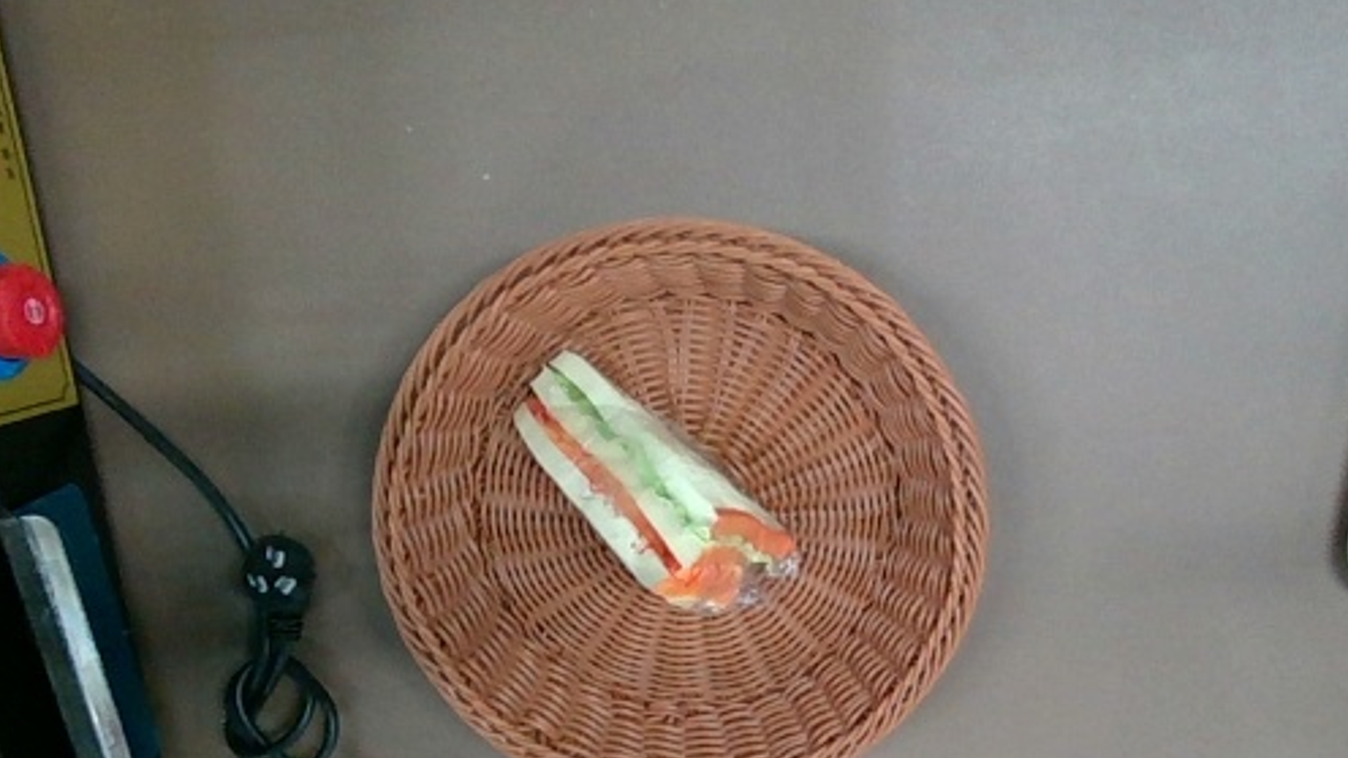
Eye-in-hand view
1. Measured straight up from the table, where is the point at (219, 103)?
0.0 centimetres
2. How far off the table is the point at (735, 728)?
2.9 centimetres
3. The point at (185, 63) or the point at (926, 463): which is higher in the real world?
The point at (926, 463)
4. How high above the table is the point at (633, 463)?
6.9 centimetres
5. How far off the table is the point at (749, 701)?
2.2 centimetres
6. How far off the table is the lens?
53.9 centimetres
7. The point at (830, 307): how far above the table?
4.3 centimetres
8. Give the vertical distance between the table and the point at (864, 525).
1.6 centimetres
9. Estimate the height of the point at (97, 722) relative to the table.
10.4 centimetres
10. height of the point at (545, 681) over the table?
2.7 centimetres
